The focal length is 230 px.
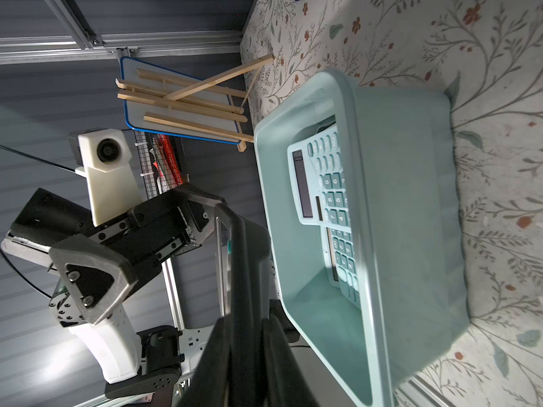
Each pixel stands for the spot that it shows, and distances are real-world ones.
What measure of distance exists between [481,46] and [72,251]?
36.3cm

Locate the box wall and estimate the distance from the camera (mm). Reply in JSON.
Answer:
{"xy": [403, 211], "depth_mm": 216}

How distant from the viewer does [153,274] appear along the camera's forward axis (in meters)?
0.221

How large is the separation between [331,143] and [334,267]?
0.213 meters

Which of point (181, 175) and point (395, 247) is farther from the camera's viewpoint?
point (181, 175)

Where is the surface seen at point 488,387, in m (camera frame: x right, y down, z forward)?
(0.228, 0.182, 0.271)

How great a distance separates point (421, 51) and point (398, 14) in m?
0.051

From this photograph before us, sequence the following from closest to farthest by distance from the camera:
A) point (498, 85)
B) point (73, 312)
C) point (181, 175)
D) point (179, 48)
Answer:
point (498, 85)
point (73, 312)
point (181, 175)
point (179, 48)

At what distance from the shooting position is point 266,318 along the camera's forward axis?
82 millimetres

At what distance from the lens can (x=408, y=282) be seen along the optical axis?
0.744 feet

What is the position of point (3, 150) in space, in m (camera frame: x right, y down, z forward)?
(-0.745, -0.137, 0.561)

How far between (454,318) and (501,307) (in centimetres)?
3.9

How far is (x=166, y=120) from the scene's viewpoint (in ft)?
1.649

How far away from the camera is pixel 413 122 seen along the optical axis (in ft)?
0.701

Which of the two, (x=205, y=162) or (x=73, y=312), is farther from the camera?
(x=205, y=162)

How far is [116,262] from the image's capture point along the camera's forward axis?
146 millimetres

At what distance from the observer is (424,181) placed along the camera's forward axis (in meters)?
0.221

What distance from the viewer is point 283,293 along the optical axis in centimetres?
40.0
